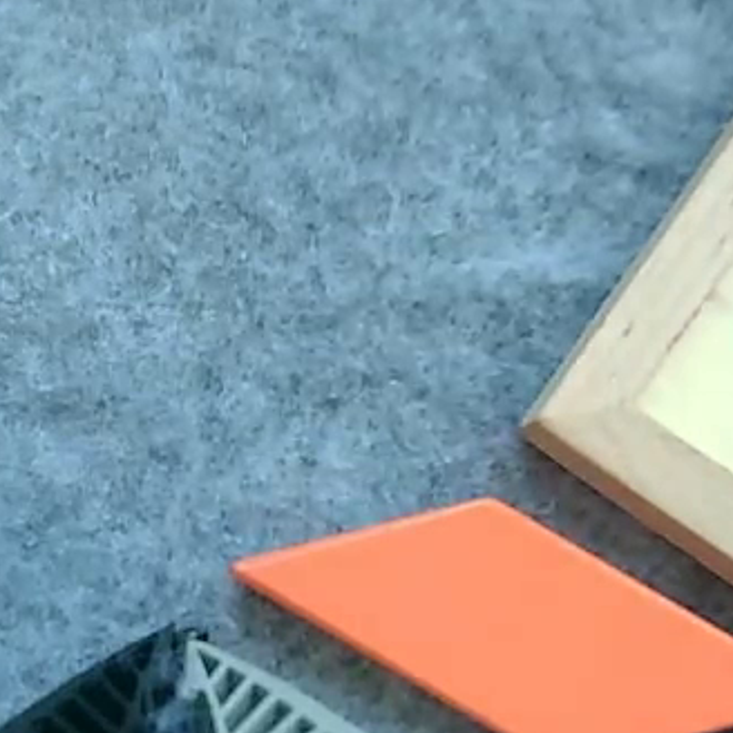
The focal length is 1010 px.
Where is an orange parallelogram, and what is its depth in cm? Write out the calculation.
Pixel: (586, 667)
Edges: (478, 718), (578, 546)
Size in pixels = √((578 − 478)² + (718 − 546)²) = 199 px
Physical size ≈ 2.5 cm
Distance from the camera = focal length × physical size / size in pixels = 1010 × 2.5 / 199 = 12.7 cm
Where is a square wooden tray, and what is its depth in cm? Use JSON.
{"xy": [707, 403], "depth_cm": 13.2}
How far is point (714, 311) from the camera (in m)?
0.133
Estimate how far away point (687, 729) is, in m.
0.123
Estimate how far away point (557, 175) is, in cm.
13.8
